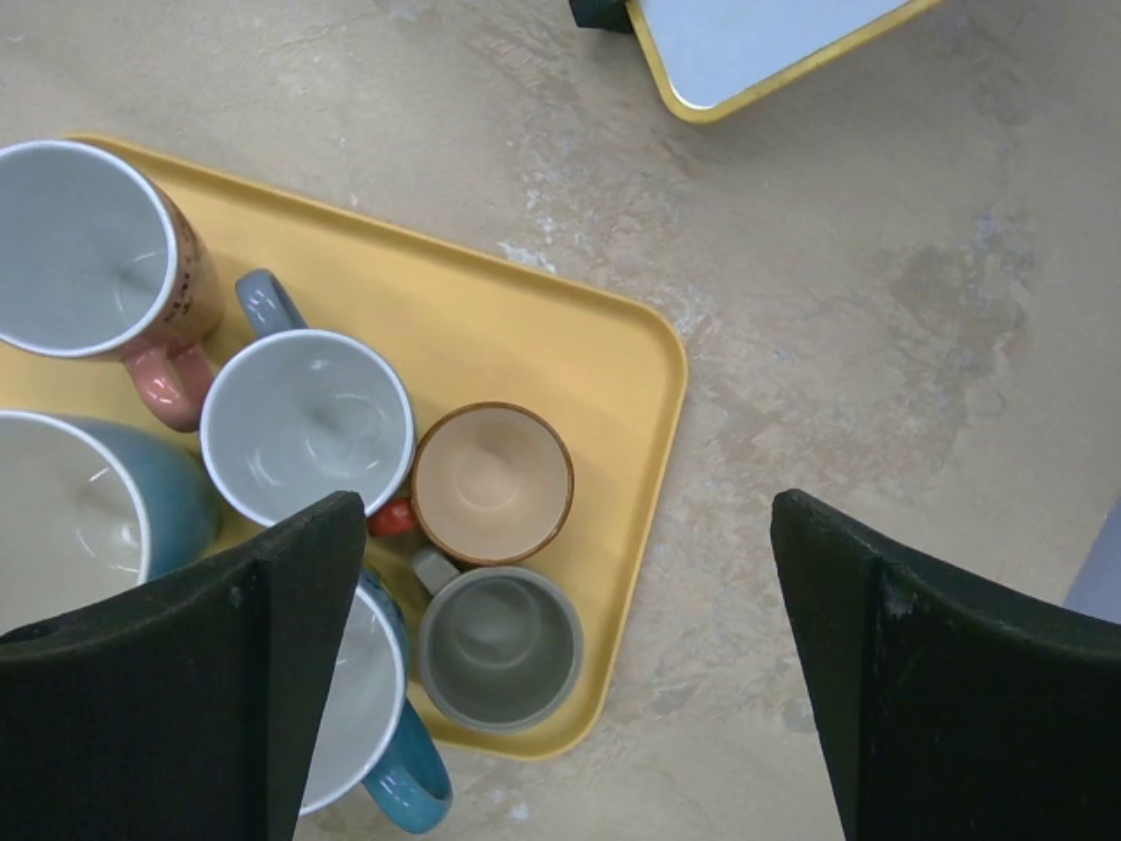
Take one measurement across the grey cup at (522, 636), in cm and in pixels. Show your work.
Real span ≈ 6.4 cm
Edges: (419, 643), (580, 633)
Span in pixels = √((580 − 419)² + (643 − 633)²) = 161 px
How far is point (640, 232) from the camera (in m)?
0.342
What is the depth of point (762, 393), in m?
0.352
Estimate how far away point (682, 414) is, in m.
0.345
